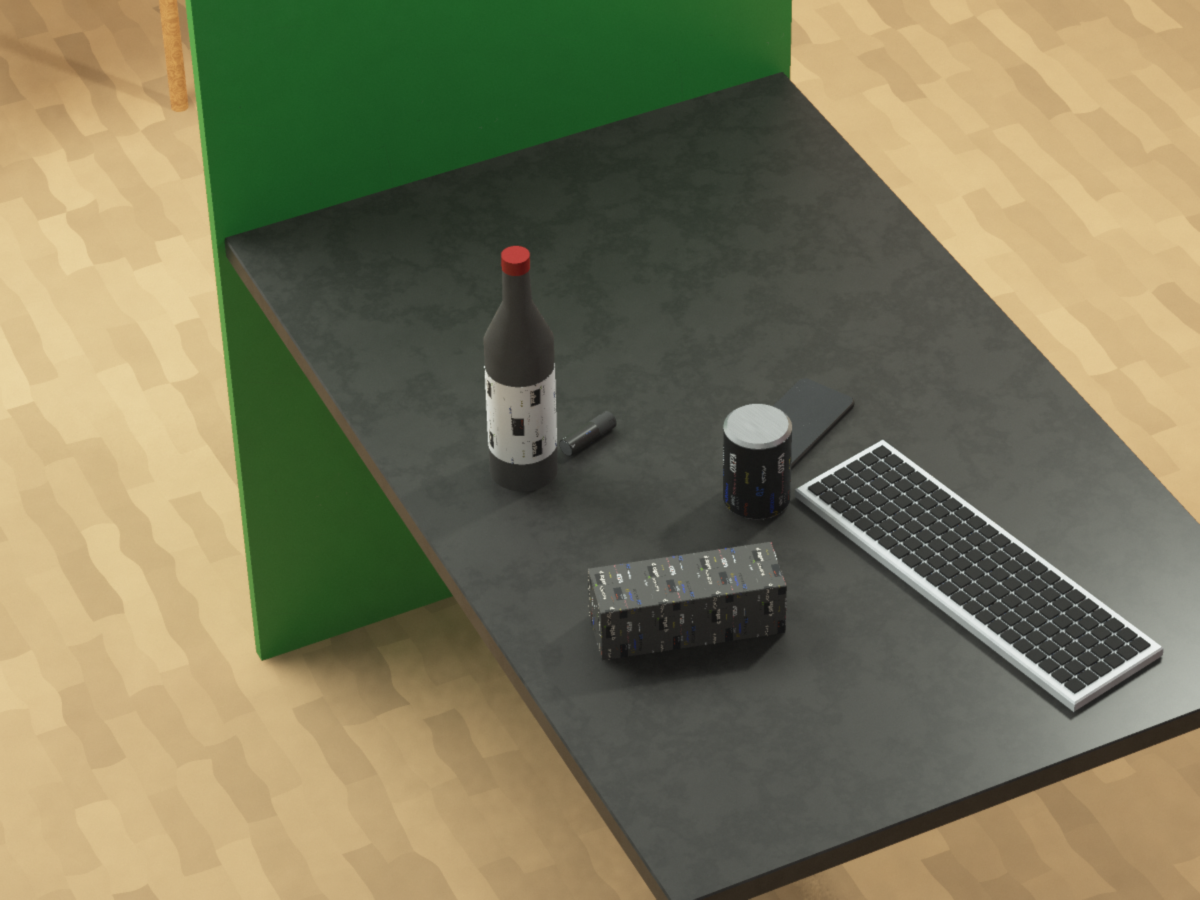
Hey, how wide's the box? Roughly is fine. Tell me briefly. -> Just about 0.1m.
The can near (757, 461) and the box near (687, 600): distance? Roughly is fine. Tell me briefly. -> My estimate is 0.2m.
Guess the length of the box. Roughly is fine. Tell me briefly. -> 0.2m.
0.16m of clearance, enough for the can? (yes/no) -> yes
